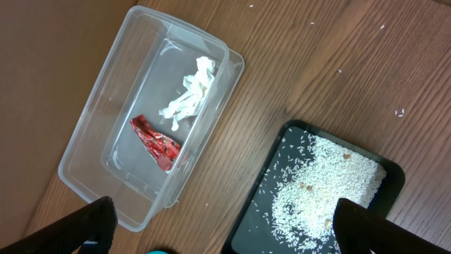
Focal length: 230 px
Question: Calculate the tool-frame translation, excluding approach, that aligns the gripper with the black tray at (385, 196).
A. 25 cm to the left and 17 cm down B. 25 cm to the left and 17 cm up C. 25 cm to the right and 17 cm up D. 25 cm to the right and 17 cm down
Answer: D

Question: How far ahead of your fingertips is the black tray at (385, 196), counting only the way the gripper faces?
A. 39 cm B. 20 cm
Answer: B

